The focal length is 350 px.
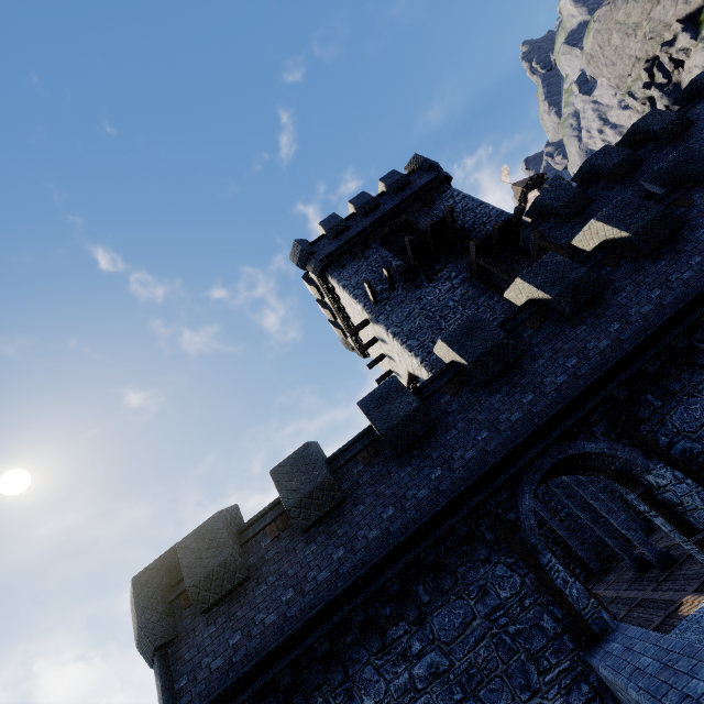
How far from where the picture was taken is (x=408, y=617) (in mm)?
7547

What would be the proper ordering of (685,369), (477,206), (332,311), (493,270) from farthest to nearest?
(332,311) → (477,206) → (493,270) → (685,369)

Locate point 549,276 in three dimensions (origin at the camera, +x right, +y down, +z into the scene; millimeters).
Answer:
(5605, -2139, 9992)

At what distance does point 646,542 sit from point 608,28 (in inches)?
4395

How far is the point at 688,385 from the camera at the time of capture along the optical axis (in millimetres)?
8352

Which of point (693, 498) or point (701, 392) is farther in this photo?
point (701, 392)

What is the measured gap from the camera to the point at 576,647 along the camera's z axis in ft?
21.8

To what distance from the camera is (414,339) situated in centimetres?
1708

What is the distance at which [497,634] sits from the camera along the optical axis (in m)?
7.09

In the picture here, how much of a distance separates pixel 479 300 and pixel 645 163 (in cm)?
895

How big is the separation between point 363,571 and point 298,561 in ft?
5.50

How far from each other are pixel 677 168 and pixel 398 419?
11815mm

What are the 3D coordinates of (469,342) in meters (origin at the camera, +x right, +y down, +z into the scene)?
(3.22, -0.26, 9.68)

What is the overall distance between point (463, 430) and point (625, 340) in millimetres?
4668

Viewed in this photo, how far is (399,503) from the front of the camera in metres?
8.54

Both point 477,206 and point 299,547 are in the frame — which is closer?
point 299,547

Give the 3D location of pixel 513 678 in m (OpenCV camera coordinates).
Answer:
(3.07, 6.20, 6.70)

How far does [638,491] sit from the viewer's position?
8.24 meters

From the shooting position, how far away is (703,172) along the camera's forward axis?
1055 centimetres

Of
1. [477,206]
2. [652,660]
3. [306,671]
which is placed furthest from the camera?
[477,206]

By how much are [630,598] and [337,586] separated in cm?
1090

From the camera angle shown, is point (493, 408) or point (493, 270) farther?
point (493, 270)

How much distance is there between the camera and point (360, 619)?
7.65 metres
